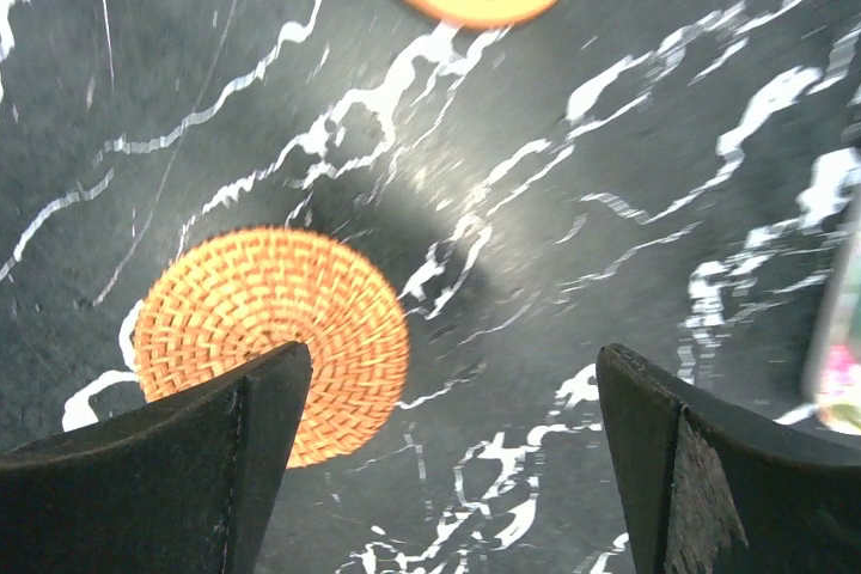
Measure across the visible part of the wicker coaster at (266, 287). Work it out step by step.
Physical size ≈ 9.8 cm
Opposite edges: (158, 281), (399, 395)
Size in pixels = √((399 − 158)² + (395 − 281)²) = 267 px
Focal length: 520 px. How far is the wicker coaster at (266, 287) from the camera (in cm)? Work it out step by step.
Depth = focal length × physical size / size in pixels = 520 × 9.8 / 267 = 19.1 cm
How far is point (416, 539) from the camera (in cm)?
23.5
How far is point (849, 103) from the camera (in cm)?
23.6
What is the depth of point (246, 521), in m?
0.109
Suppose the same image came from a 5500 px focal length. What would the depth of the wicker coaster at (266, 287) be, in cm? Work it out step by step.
Depth = focal length × physical size / size in pixels = 5500 × 9.8 / 267 = 201.9 cm
